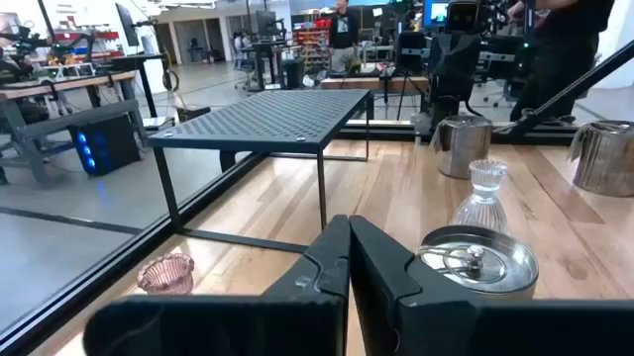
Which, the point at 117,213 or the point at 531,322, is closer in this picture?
the point at 531,322

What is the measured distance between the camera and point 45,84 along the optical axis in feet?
7.176

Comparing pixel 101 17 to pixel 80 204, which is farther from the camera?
pixel 101 17

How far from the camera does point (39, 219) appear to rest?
2.207 meters

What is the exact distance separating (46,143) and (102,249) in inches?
76.15

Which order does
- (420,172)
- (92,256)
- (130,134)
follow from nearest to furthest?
1. (420,172)
2. (92,256)
3. (130,134)

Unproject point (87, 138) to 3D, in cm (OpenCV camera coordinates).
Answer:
(-197.2, -36.3, 270.3)

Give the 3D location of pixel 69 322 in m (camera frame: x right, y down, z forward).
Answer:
(-0.241, 0.137, 0.306)

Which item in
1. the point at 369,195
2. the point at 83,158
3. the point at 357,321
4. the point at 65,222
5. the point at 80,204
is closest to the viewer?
the point at 357,321

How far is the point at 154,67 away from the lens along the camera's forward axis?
3.810 m

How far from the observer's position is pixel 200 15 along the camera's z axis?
400.3cm

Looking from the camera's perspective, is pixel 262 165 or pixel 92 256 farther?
pixel 92 256

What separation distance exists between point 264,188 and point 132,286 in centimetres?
26.3

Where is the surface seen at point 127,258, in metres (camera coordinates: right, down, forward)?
(-0.228, 0.091, 0.377)

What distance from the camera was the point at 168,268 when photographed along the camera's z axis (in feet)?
0.770

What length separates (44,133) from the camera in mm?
2588

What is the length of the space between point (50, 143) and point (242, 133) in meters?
3.627

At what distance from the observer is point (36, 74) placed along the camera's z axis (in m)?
2.413

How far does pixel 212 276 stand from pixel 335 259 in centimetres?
32.3

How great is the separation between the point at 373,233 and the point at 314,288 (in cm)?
3.3

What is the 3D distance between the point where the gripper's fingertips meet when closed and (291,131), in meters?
0.277

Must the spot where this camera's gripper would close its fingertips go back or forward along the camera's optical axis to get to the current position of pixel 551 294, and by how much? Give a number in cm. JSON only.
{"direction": "forward", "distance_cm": 19.7}

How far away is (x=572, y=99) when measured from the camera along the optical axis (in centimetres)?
61.9

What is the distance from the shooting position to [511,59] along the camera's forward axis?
50.5 cm

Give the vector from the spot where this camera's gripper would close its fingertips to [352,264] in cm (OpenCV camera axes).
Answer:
(-0.1, 0.4, -2.0)

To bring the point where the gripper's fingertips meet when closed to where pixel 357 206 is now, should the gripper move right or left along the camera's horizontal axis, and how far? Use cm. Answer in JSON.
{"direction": "right", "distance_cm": 4.7}

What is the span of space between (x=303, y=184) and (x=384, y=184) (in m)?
0.141
